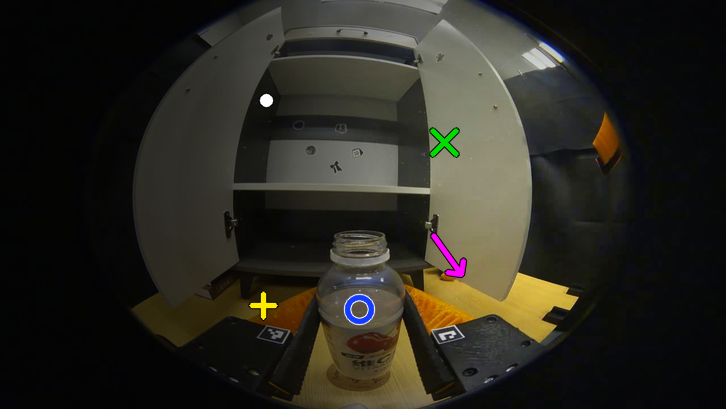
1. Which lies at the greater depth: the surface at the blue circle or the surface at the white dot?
surface at the white dot
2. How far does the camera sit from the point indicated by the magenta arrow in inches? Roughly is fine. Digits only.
12
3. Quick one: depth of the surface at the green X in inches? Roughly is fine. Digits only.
14
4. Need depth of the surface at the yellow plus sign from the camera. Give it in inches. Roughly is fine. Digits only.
14
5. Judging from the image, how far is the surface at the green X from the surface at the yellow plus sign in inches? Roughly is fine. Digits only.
24
